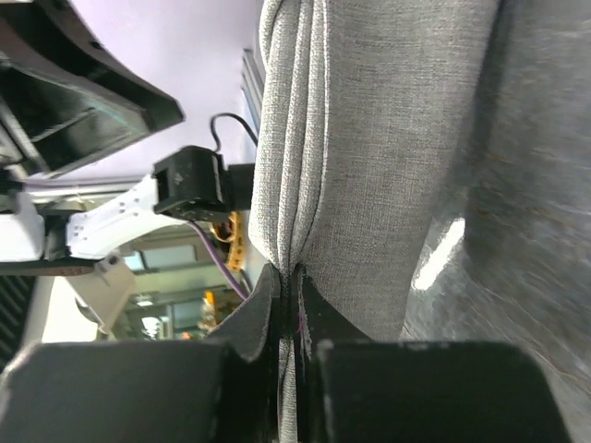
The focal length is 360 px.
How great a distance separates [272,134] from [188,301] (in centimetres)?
530.4

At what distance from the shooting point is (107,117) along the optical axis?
0.194 meters

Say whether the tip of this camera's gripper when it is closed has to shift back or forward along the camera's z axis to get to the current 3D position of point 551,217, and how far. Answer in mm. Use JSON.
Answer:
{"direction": "back", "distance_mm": 24}

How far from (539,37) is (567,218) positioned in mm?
63

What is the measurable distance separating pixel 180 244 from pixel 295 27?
206.78 inches

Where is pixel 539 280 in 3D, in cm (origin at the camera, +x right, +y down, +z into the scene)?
(9.1, 2.1, 13.2)

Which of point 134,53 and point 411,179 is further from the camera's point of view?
point 134,53

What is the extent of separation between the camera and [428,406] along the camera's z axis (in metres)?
0.031

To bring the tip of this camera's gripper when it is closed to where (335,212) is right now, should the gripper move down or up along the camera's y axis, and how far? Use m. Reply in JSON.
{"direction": "up", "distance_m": 0.025}

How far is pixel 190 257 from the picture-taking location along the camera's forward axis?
513.8cm

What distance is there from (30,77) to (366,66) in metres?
0.189

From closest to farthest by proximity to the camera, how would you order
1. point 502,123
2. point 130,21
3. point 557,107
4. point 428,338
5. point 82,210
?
point 557,107, point 502,123, point 428,338, point 82,210, point 130,21

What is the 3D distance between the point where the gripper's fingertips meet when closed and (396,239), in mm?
47

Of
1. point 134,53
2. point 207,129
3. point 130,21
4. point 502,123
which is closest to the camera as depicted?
point 502,123

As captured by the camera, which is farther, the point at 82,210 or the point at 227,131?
the point at 227,131

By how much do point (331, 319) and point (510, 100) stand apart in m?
0.112

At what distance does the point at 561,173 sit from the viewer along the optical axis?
0.120m

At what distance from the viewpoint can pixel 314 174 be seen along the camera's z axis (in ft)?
0.439

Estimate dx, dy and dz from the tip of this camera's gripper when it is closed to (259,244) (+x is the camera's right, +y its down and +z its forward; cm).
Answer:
(-1.1, -1.2, -0.9)

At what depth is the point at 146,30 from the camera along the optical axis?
23.19 inches

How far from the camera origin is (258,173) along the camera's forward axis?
0.139 m

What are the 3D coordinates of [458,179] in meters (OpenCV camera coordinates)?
(0.077, -0.020, 0.167)

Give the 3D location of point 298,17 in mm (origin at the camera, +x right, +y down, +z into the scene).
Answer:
(2, -75, 131)

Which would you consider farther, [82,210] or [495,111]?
[82,210]

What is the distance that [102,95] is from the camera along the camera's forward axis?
190 millimetres

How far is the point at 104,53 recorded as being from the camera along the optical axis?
0.224m

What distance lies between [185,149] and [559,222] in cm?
38.9
